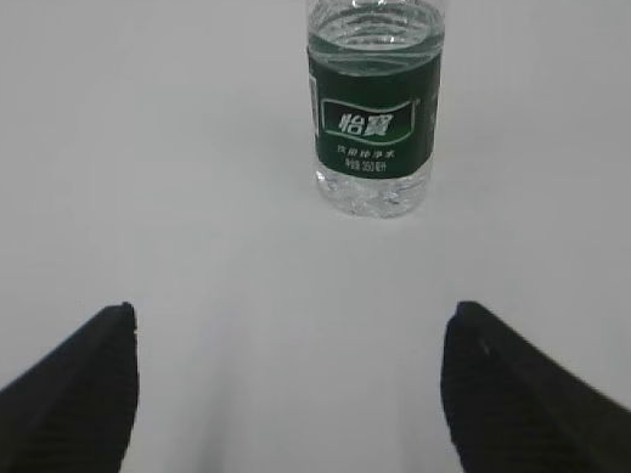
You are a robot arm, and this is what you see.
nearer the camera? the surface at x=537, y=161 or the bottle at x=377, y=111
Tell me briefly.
It looks like the bottle at x=377, y=111 is nearer.
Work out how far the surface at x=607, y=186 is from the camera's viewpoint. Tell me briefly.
Depth: 31.6 centimeters.
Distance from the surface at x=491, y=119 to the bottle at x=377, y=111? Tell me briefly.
~13.5 centimeters
